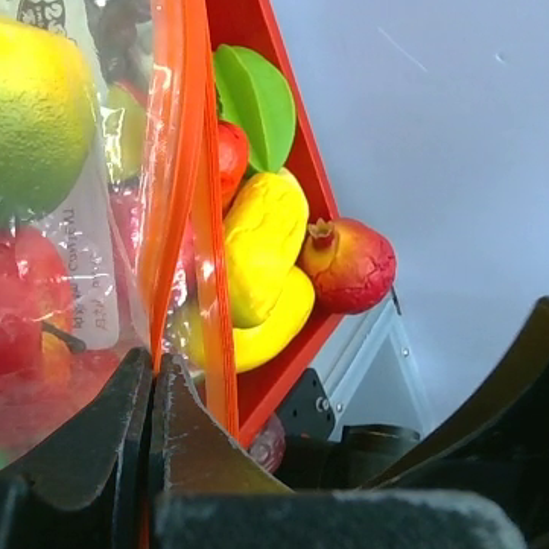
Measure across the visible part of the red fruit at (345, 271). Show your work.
Physical span ≈ 6.5 cm
Edge pixels: (333, 312), (360, 222)
Apparent span = √((360 - 333)² + (312 - 222)²) = 94 px
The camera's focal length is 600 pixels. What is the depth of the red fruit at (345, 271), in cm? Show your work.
Distance = focal length × physical span / apparent span = 600 × 6.5 / 94 = 41.5 cm
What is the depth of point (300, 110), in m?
0.420
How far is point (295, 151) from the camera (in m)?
0.430
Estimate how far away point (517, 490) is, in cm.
18.8
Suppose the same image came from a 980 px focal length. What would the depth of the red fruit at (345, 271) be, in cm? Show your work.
Distance = focal length × physical span / apparent span = 980 × 6.5 / 94 = 67.8 cm
